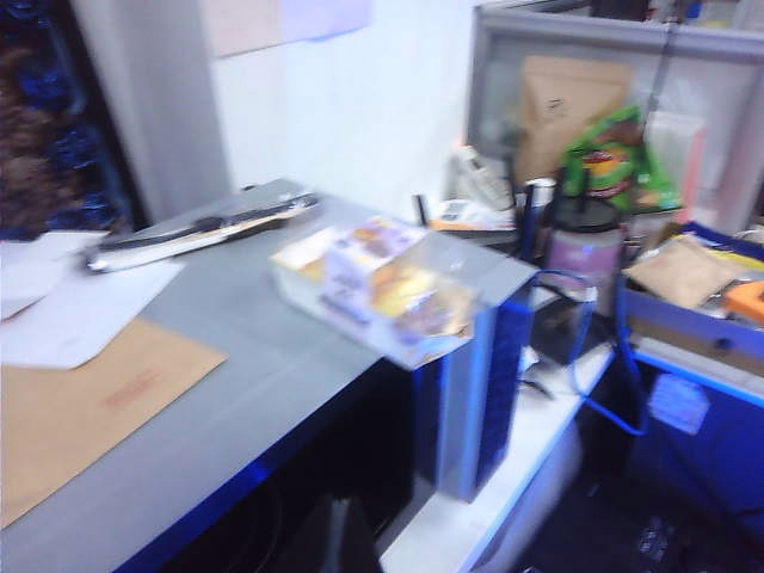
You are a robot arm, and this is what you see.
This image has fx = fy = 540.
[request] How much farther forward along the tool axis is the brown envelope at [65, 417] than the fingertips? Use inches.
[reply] approx. 6.5 in
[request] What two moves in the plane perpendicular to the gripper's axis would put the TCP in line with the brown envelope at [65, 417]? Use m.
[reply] 0.176 m to the left, 0.132 m down
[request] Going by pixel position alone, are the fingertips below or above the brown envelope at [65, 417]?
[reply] below
